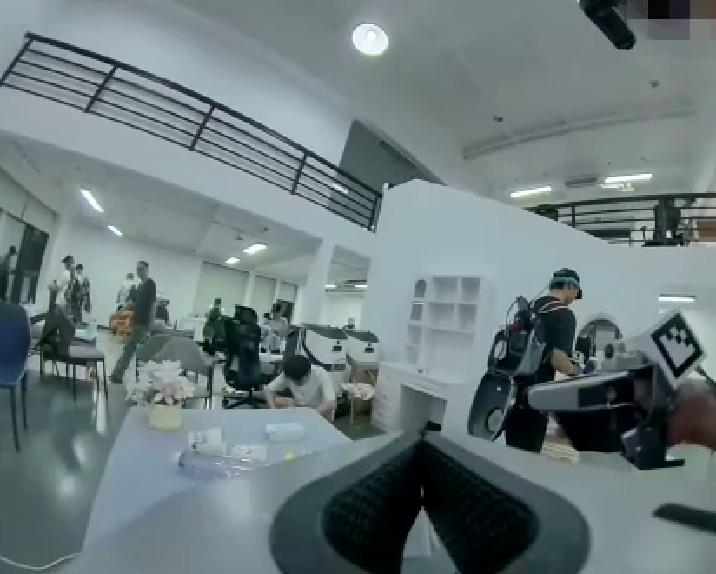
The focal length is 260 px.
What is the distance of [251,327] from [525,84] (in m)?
5.92

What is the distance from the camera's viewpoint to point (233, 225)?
426.1cm

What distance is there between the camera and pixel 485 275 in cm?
253.9

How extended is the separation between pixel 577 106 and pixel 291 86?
5297 mm

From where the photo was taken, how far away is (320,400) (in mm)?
2154

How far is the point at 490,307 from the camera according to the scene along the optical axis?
253.5 centimetres

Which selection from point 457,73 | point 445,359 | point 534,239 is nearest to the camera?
point 534,239

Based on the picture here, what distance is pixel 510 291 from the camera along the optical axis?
7.956 feet

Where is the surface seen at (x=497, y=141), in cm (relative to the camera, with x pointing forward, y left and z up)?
(518.0, -315.2, 353.8)

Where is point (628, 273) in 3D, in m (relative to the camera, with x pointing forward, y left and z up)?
(1.551, -2.353, 0.155)

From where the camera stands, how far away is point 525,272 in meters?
2.33

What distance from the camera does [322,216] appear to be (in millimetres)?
3988

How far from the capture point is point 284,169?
12.394ft

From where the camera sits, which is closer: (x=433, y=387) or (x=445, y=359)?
(x=433, y=387)

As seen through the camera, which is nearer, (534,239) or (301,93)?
(534,239)

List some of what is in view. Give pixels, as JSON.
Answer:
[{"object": "blue chair", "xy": [4, 352]}, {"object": "black-railed mezzanine", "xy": [188, 117]}]

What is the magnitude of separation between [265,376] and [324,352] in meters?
0.68

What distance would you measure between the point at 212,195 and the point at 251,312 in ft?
5.48
